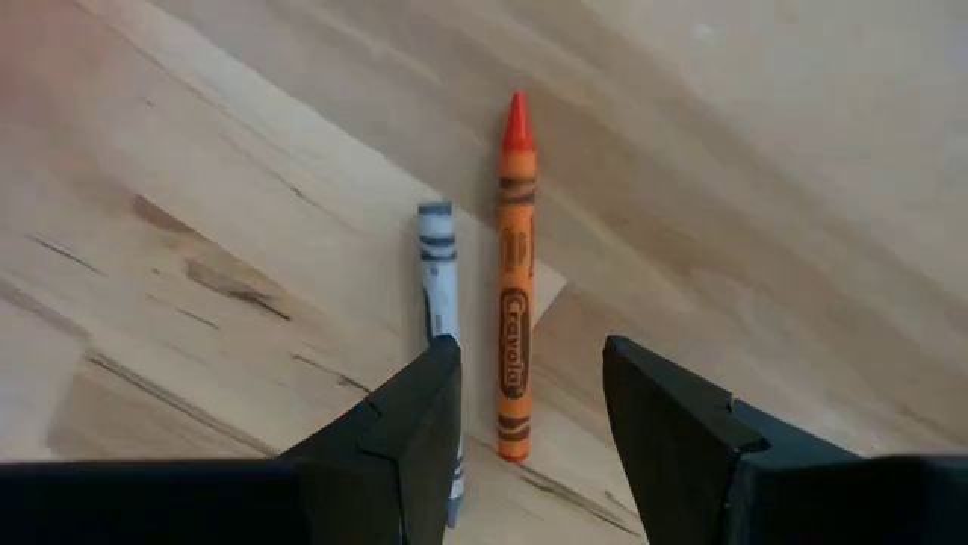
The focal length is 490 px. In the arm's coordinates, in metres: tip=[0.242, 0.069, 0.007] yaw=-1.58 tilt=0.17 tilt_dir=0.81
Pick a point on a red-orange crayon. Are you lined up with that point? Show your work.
Red-orange crayon: pixel (516, 282)
Going straight down, the gripper lands at: (543, 327)
Error right in the image ≈ -0.007 m
Error up in the image ≈ 0.013 m
Image right, in the arm's axes = (cos(yaw), sin(yaw)) = (cos(-1.58), sin(-1.58)) = (-0.009, -1.000)
Image up, in the arm's axes = (-sin(yaw), cos(yaw)) = (1.000, -0.009)
Move = error right * image right + error up * image up = -0.007 * (-0.009, -1.000) + 0.013 * (1.000, -0.009) = (0.013, 0.007) m
Target = tip + move = (0.242, 0.069) + (0.013, 0.007) = (0.255, 0.076) m
Distance to move = sqrt(0.013^2 + 0.007^2) = 0.015 m
Lined up (within 0.02 m)? 0.015 < 0.02, so yes
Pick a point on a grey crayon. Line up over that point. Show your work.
Grey crayon: pixel (439, 282)
Going straight down, the gripper lands at: (543, 327)
Error right in the image ≈ -0.026 m
Error up in the image ≈ 0.013 m
Image right, in the arm's axes = (cos(yaw), sin(yaw)) = (cos(-1.58), sin(-1.58)) = (-0.009, -1.000)
Image up, in the arm's axes = (-sin(yaw), cos(yaw)) = (1.000, -0.009)
Move = error right * image right + error up * image up = -0.026 * (-0.009, -1.000) + 0.013 * (1.000, -0.009) = (0.013, 0.026) m
Target = tip + move = (0.242, 0.069) + (0.013, 0.026) = (0.255, 0.095) m
Distance to move = sqrt(0.013^2 + 0.026^2) = 0.029 m
Already lined up (within 0.02 m)? 0.029 >= 0.02, so no
